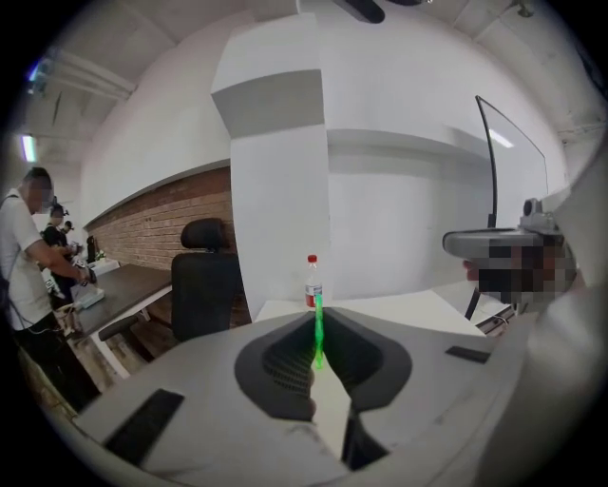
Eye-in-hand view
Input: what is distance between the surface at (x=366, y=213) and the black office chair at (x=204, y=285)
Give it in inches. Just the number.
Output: 35.0
